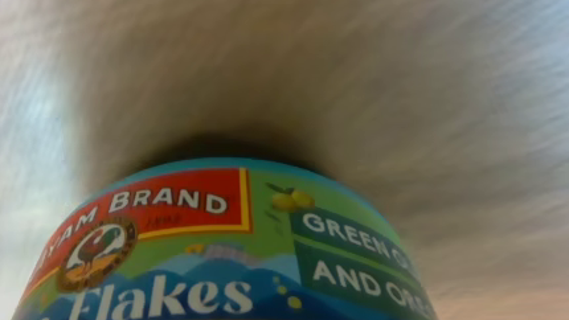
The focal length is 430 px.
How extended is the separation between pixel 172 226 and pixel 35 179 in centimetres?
3.6

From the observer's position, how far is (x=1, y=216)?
0.287ft

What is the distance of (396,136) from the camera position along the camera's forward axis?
0.241 feet

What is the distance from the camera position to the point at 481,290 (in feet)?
0.386

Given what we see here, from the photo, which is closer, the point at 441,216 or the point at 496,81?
the point at 496,81

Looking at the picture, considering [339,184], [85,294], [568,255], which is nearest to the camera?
[85,294]

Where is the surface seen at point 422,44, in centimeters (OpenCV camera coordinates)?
(1.8, -1.5, 6.1)

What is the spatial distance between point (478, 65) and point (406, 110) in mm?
11

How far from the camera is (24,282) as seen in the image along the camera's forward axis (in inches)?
4.41

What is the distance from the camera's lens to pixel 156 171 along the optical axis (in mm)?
71

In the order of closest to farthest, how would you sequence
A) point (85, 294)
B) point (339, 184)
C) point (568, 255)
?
1. point (85, 294)
2. point (339, 184)
3. point (568, 255)

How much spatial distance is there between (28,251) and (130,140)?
0.054 meters

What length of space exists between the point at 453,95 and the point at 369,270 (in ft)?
0.094

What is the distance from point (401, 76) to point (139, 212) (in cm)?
4.4

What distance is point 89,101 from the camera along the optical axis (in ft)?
0.212

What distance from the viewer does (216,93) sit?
65 millimetres

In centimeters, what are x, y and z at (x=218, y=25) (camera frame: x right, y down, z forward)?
(-0.9, -1.8, 5.7)

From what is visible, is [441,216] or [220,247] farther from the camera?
[441,216]

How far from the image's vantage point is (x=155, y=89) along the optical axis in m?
0.064

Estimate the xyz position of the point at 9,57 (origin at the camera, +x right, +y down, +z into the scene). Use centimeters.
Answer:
(-4.0, -1.5, 5.8)

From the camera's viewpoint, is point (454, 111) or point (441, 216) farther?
point (441, 216)

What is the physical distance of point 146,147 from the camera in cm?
7.3

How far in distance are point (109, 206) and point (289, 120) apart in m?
0.033
